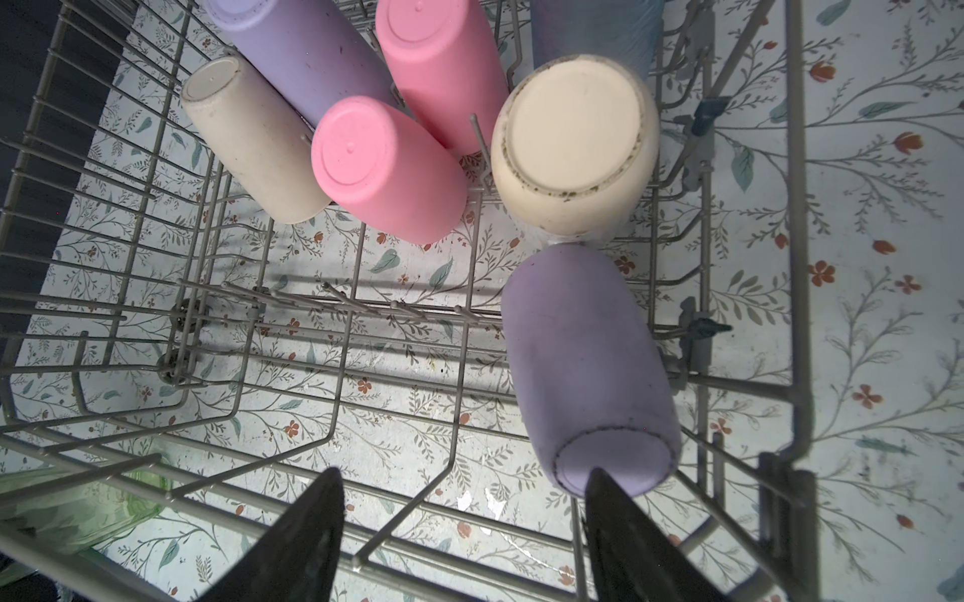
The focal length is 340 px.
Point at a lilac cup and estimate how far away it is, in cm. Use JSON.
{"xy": [594, 396], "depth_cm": 12.5}
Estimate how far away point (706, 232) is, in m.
0.191
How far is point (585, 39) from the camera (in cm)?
17.8
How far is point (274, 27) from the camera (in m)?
0.202
